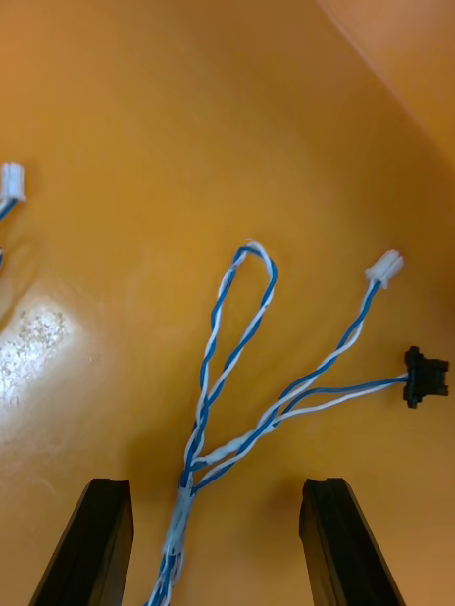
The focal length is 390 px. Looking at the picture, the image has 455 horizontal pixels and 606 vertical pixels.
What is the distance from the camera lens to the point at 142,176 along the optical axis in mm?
96

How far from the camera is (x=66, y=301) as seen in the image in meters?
0.100

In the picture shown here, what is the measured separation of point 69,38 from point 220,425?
10.4 cm

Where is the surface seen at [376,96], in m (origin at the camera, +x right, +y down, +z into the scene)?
(0.036, -0.050, 0.093)

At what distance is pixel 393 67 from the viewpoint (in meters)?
0.092

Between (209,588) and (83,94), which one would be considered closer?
(83,94)

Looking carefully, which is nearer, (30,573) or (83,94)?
(83,94)

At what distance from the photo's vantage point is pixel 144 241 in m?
0.098

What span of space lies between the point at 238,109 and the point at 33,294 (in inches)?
2.76

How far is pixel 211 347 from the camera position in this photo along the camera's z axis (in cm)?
10.2

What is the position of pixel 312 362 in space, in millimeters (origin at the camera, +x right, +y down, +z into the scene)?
(22, 16, 103)

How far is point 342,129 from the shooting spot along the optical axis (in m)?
0.094

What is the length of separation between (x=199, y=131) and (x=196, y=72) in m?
0.014

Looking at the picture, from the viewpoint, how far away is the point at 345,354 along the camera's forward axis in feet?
0.338

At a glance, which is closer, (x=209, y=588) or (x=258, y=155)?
(x=258, y=155)

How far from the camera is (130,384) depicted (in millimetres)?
104

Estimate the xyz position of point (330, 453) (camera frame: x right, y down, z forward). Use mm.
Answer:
(29, 42, 108)

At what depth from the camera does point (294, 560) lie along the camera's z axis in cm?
11.4

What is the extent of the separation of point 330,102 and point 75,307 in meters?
0.082

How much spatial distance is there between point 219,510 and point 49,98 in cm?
11.8

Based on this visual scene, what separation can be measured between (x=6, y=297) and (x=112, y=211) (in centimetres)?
3.6
